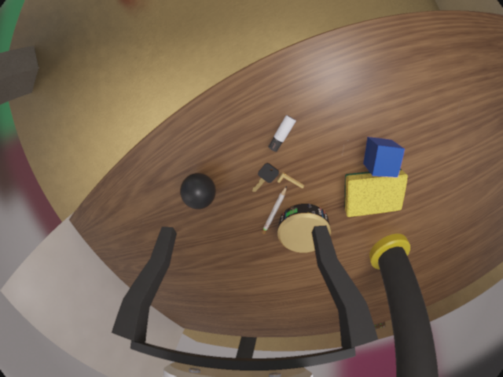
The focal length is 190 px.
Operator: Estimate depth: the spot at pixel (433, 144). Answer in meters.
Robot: 0.197
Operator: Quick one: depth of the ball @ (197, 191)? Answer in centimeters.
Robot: 26.4
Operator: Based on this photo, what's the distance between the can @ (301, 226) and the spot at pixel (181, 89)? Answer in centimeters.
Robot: 107.6
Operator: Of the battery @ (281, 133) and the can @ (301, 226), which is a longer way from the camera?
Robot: can
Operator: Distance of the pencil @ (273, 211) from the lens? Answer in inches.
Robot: 12.1
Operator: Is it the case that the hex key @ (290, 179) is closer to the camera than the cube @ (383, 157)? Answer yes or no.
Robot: no
